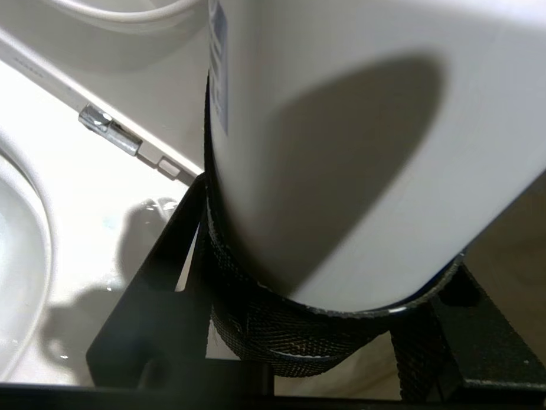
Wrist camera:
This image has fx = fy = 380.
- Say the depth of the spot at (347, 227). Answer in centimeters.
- 6.2 cm
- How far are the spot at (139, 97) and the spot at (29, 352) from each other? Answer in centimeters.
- 23.2 cm
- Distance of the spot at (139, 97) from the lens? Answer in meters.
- 0.316 m
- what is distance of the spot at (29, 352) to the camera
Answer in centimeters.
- 30.1 cm
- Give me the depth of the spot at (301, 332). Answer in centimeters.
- 8.4 cm
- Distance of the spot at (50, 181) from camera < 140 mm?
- No
